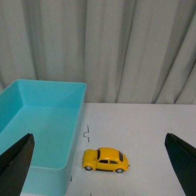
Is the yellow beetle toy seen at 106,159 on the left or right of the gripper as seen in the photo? To bring the tool in line with the yellow beetle toy seen at 106,159, nudge it right.
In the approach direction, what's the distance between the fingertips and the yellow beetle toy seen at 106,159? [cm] Counting only the direction the gripper points, the yellow beetle toy seen at 106,159 is ahead of the jaw tips by 16.5 centimetres.
